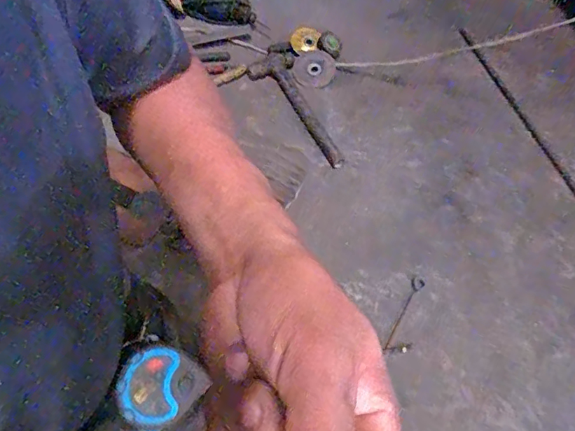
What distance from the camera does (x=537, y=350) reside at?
0.739 metres

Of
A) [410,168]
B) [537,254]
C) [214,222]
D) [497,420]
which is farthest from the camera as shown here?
[410,168]

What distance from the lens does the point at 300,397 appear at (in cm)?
17.5

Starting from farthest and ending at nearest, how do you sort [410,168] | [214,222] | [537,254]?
[410,168], [537,254], [214,222]

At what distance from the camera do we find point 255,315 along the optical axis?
7.85 inches

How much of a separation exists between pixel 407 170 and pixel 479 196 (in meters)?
0.143

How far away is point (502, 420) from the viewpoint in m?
0.683

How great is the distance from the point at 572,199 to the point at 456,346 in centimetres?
38.3

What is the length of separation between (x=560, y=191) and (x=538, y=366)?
0.345 m

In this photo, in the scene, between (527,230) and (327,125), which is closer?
(527,230)

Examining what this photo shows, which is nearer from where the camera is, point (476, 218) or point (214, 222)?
point (214, 222)

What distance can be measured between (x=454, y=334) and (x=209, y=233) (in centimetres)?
61.6

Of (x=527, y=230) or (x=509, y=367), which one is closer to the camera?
(x=509, y=367)

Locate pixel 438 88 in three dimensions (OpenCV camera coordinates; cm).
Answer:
(32.8, -27.8, 99.8)

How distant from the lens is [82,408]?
37.9 cm

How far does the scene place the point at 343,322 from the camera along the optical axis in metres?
0.192

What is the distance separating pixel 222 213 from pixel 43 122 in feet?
0.585

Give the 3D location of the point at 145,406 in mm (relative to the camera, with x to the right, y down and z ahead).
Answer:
(-130, 174, 410)

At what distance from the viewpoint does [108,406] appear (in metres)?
0.392

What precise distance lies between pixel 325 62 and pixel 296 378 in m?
0.944

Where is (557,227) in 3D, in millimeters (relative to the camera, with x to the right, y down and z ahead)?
(489, 22, 837)

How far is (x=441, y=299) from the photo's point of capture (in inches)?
31.00

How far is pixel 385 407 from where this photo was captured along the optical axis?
0.632 feet
